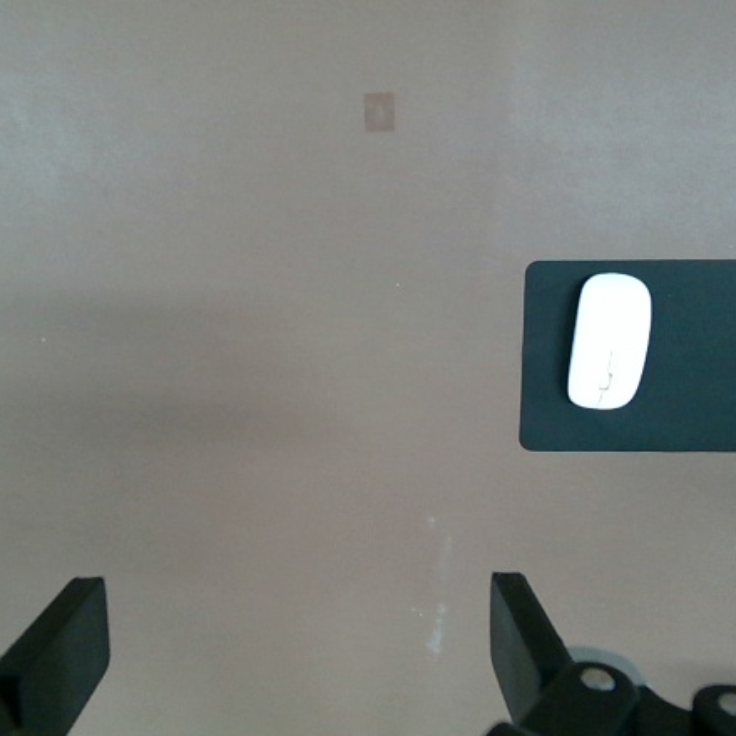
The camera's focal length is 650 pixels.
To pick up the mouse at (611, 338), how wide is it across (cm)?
5.7 cm.

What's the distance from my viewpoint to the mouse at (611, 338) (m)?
0.517 m.

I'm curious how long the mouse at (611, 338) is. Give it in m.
0.112 m.

